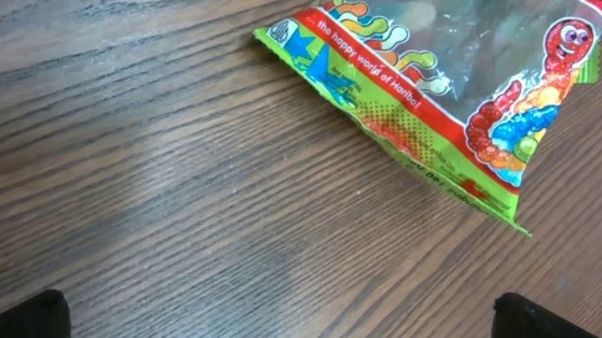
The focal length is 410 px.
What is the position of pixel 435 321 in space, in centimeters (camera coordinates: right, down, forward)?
(7.9, 9.0, 24.2)

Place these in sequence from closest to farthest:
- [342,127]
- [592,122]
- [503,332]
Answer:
[503,332] → [342,127] → [592,122]

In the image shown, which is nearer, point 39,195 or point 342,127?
point 39,195

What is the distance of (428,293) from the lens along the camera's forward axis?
9.30 inches

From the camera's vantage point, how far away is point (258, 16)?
174 mm

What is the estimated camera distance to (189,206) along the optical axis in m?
0.17

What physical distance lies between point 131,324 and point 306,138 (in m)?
0.11

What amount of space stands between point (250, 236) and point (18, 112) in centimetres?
10.2

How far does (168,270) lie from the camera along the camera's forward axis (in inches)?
6.45

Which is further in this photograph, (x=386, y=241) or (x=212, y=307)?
(x=386, y=241)

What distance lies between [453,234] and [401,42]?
129 millimetres

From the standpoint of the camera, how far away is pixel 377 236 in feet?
0.71

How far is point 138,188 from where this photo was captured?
0.16 metres

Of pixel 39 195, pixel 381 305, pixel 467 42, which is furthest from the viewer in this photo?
pixel 381 305

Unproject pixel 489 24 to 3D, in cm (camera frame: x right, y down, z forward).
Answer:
(7.5, -5.8, 16.5)

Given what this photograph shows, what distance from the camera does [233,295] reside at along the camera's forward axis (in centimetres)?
17.9

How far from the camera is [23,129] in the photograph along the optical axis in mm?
136

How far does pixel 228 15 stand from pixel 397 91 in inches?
3.02

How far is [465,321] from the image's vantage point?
0.833ft

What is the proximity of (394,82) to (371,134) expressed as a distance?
23mm

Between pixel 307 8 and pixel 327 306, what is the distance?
14.1 centimetres

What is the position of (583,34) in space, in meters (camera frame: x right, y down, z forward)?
(0.106, -0.051, 0.158)
